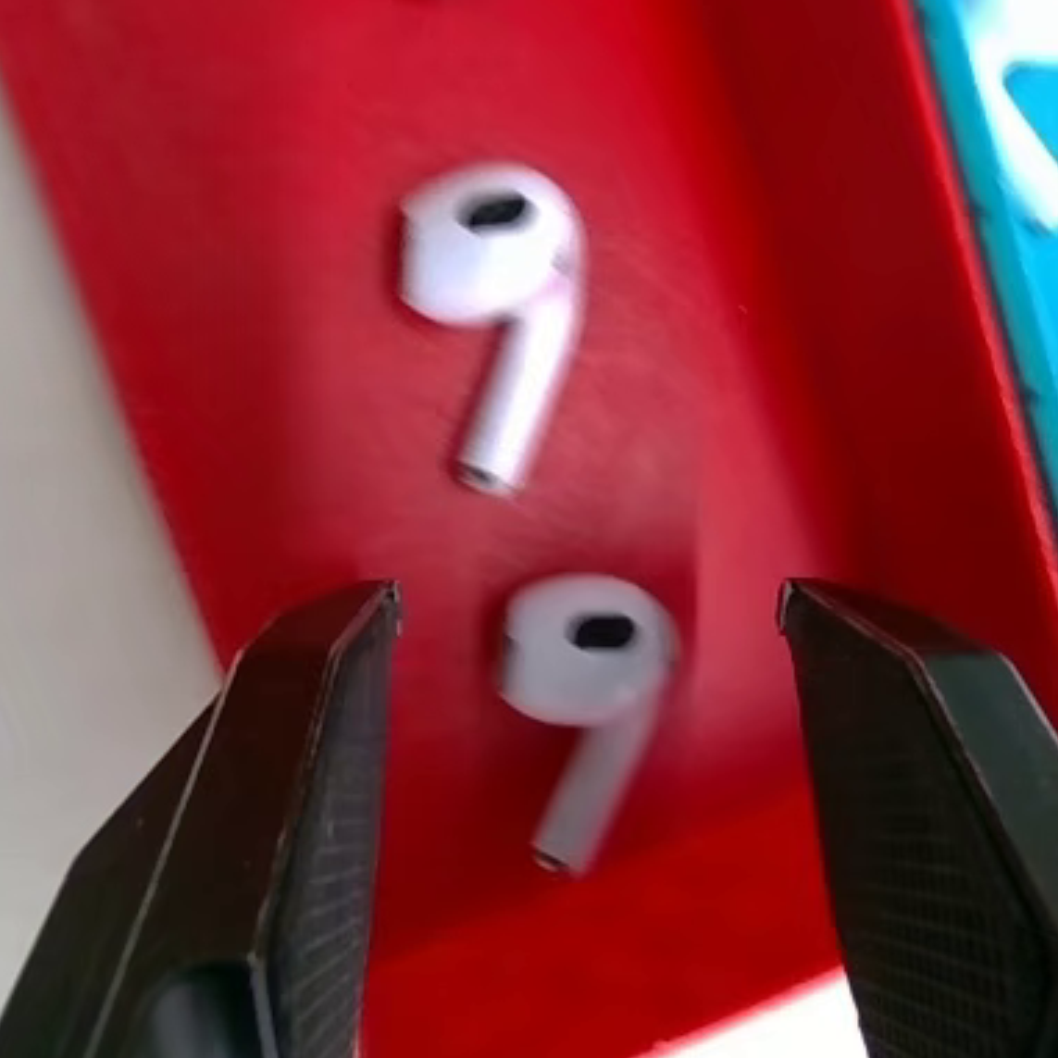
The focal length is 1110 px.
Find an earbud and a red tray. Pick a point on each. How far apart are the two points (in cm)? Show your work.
Earbud: at (490, 256), depth: about 11.8 cm
Red tray: at (712, 140), depth: about 13.0 cm
Gap across the image: about 3.1 cm
Depth gap = 13.0 - 11.8 = 1.2 cm
Distance = sqrt(gap across the image^2 + depth gap^2) = sqrt(3.1^2 + 1.2^2) = 3.3 cm
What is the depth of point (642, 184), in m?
0.13
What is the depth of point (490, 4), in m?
0.12
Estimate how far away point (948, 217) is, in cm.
11.0
